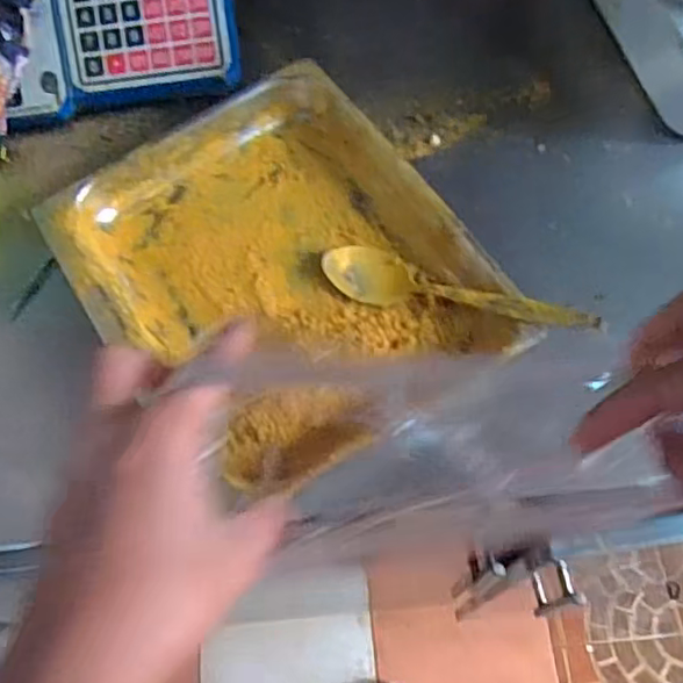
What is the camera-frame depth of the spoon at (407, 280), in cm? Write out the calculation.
Edges: (328, 249), (586, 327)
Real span parallel to the image plane: about 17.8 cm
Span in pixels = sqrt((586 - 328)^2 + (327 - 249)^2) = 270 px
Focal length: about 700 px
Distance = focal length * real span / span in pixels = 700 * 17.8 / 270 = 46.1 cm
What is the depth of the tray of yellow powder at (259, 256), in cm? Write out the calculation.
Edges: (101, 339), (397, 150)
Real span parallel to the image plane: about 24.1 cm
Span in pixels = sqrt((397 - 101)^2 + (339 - 150)^2) = 351 px
Distance = focal length * real span / span in pixels = 700 * 24.1 / 351 = 48.1 cm
